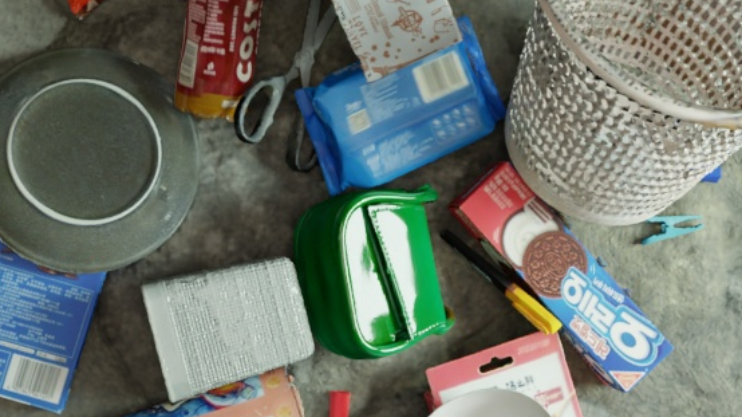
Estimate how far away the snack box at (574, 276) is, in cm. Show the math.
Edge pixels: (476, 182), (649, 372)
Actual span across the view: about 20.7 cm
Span in pixels = sqrt((649 - 476)^2 + (372 - 182)^2) = 257 px
Focal length: about 1230 px
Depth = focal length * actual span / span in pixels = 1230 * 20.7 / 257 = 99.1 cm
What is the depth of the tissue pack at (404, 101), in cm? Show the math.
Edge pixels: (314, 147), (488, 72)
Actual span across the view: about 14.9 cm
Span in pixels = sqrt((488 - 314)^2 + (147 - 72)^2) = 189 px
Depth = focal length * actual span / span in pixels = 1230 * 14.9 / 189 = 97.0 cm
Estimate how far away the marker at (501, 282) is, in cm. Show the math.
Edge pixels: (449, 229), (557, 333)
Actual span across the view: about 12.0 cm
Span in pixels = sqrt((557 - 449)^2 + (333 - 229)^2) = 150 px
Depth = focal length * actual span / span in pixels = 1230 * 12.0 / 150 = 98.4 cm
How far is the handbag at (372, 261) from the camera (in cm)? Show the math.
Edge pixels: (372, 188), (372, 359)
Actual span across the view: about 13.2 cm
Span in pixels = 359 - 188 = 171 px
Depth = focal length * actual span / span in pixels = 1230 * 13.2 / 171 = 94.9 cm
